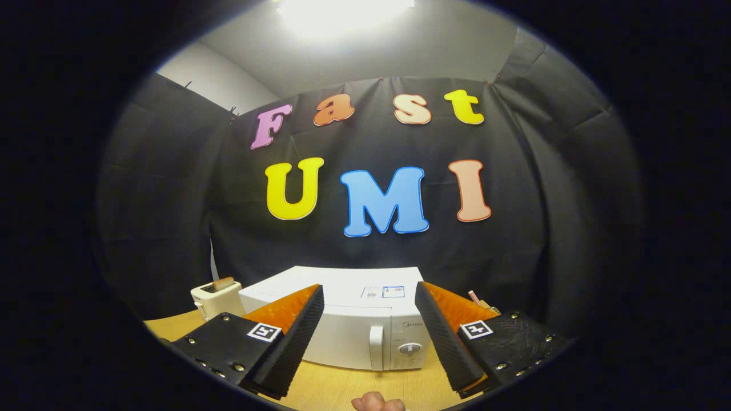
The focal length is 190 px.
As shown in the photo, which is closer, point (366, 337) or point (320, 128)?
point (366, 337)

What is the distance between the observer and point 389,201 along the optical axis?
708 millimetres

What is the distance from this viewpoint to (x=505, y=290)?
559 mm

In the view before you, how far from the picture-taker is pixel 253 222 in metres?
0.786

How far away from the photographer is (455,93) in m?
0.728

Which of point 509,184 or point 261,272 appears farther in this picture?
point 261,272

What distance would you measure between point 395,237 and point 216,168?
1.119m

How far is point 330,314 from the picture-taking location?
0.884 ft

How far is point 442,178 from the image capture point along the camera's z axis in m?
0.689

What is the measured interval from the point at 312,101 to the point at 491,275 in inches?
52.30

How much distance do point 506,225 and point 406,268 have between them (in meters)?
0.462

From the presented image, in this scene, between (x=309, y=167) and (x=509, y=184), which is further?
(x=309, y=167)

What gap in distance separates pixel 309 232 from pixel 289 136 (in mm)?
579

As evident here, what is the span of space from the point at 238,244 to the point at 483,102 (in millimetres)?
1552

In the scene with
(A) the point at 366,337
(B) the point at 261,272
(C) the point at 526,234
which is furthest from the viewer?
(B) the point at 261,272

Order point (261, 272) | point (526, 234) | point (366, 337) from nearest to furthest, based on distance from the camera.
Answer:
1. point (366, 337)
2. point (526, 234)
3. point (261, 272)

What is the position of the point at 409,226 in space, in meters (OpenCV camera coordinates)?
(0.142, 0.057, 0.685)

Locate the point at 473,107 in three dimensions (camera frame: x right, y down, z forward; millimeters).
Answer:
(523, -623, 704)

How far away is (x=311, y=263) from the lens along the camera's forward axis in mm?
731

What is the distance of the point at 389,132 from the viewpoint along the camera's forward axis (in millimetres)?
747

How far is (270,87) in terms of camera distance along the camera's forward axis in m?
1.580

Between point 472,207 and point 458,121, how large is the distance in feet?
1.547

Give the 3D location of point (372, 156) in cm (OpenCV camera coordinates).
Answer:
(0.6, -26.7, 74.2)
